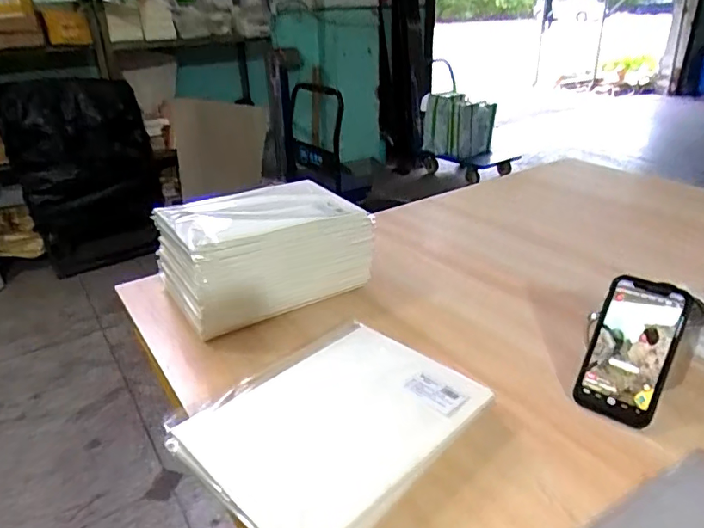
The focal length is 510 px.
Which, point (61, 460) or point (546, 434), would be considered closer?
point (546, 434)

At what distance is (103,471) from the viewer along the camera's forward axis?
4.950 ft

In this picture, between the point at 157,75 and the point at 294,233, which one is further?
the point at 157,75

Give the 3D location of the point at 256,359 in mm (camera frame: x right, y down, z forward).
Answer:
(-124, 125, 664)

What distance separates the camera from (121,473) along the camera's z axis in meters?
1.50

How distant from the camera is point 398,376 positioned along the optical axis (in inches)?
21.96

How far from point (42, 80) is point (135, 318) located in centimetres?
186.1

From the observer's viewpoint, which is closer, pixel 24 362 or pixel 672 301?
pixel 672 301

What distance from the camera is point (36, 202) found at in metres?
2.50

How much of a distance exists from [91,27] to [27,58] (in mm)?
517

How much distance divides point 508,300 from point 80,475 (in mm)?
1382

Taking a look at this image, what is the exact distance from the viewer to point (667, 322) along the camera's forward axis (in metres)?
0.53

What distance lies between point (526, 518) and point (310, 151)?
2278mm

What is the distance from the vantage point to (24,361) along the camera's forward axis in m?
1.93

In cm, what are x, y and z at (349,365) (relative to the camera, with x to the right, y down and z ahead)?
(-0.2, 11.5, 58.1)

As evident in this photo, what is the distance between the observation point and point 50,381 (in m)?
1.84

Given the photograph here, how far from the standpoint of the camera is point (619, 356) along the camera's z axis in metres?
0.55

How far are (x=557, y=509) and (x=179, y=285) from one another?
0.52 meters

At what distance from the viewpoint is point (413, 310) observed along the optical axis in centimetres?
73.4

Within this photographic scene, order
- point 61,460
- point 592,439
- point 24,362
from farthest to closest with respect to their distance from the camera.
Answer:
point 24,362 > point 61,460 > point 592,439

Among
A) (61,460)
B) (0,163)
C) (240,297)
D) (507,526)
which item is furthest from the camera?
(0,163)

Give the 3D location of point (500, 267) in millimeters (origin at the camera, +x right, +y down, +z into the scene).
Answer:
(247, 6, 850)

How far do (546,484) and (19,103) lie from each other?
8.014 ft
